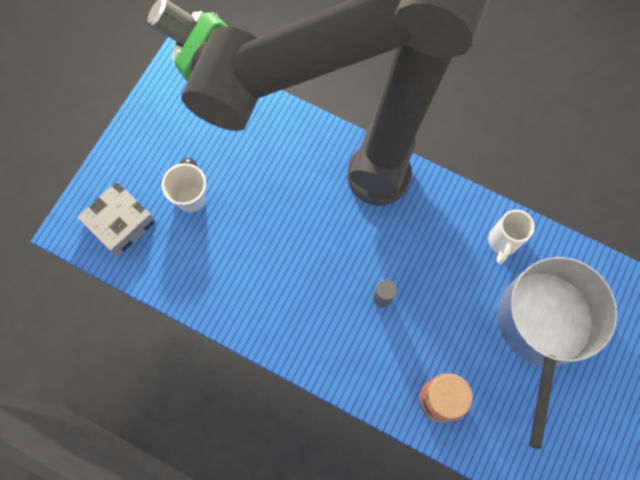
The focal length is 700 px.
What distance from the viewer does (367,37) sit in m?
0.905

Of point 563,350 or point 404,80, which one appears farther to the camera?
point 563,350

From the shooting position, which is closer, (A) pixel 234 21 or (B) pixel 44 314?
(B) pixel 44 314

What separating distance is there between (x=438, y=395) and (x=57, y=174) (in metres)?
1.619

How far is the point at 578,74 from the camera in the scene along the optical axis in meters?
2.475

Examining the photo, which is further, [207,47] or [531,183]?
[531,183]

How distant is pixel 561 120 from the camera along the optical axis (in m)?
2.423

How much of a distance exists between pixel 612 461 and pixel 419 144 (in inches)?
51.54

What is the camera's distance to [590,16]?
254.3 centimetres

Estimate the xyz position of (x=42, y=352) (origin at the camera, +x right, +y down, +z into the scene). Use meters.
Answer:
(-0.869, 0.352, 2.179)

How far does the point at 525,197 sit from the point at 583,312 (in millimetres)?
971

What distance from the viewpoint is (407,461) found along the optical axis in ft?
6.879

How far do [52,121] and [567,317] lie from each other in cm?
182.5

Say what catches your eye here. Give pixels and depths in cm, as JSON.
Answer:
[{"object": "cylinder", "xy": [384, 293], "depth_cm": 135.7}, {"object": "mug", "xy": [515, 229], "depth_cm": 146.7}]

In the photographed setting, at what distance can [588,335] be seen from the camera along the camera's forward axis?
1.414 metres

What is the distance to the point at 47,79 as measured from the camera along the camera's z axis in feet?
8.037

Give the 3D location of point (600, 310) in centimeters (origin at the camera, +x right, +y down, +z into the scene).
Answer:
(55.6, 14.0, 137.9)

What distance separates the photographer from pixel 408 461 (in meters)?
2.097
